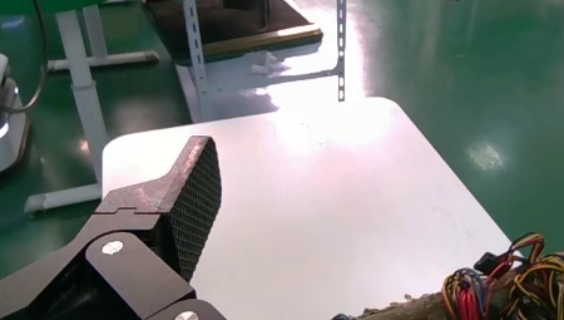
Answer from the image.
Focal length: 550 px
how far the surface at x=474, y=99 from the surface at x=412, y=14
3.2 ft
i need the depth for the surface at x=240, y=267
2.6 ft
Looking at this photo, is the surface at x=372, y=64 farther from the camera than the surface at x=412, y=14?
No
From where this photo was taken, how far away is the surface at x=168, y=14?
6.8 ft
When you look at this photo, can you tell me which of the two, the surface at x=501, y=180 or the surface at x=474, y=99, is positioned farther away from the camera that took it?
The surface at x=474, y=99
Distance from camera to the surface at x=82, y=146: does it exceed 3 ft?
Yes
distance the surface at x=82, y=146 and the surface at x=372, y=64
4.3 ft
